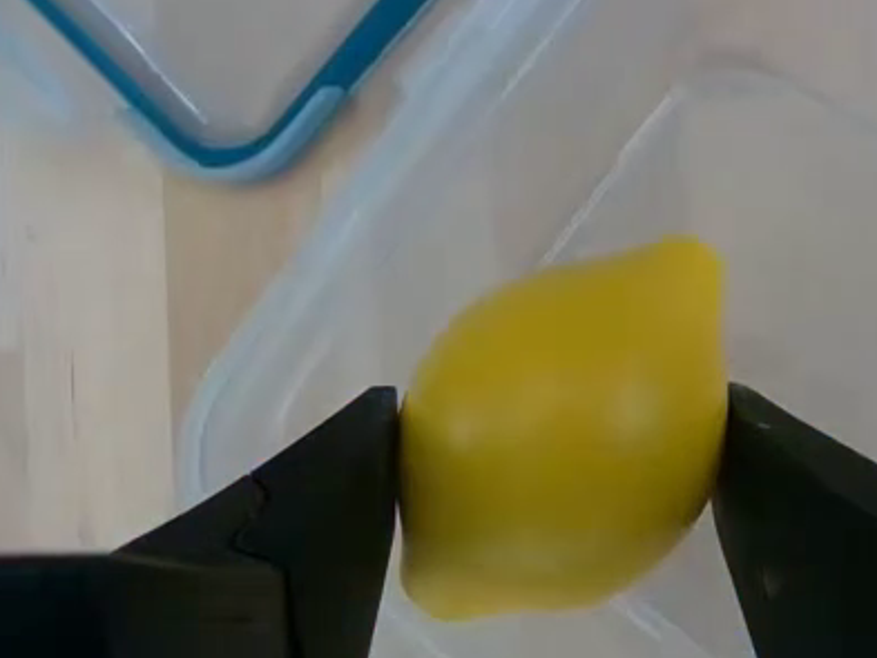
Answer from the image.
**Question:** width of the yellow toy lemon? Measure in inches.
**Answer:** 1.6

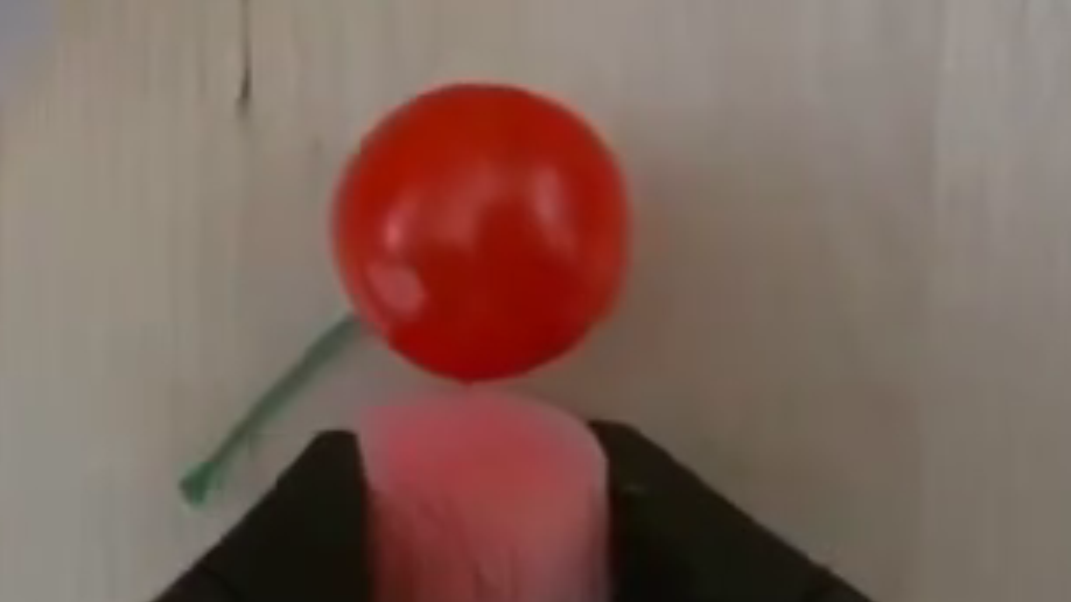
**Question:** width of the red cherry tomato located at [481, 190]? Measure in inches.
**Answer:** 0.9

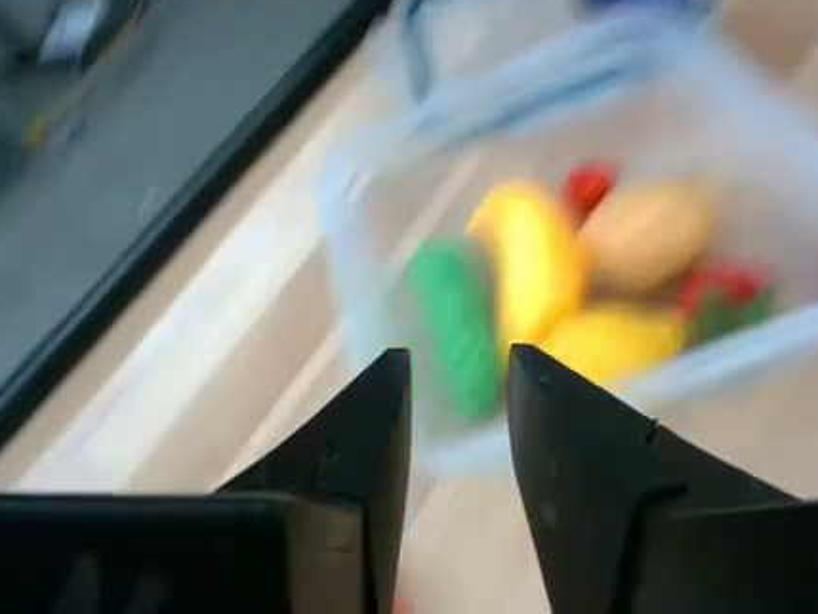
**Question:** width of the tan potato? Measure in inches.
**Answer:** 2.0

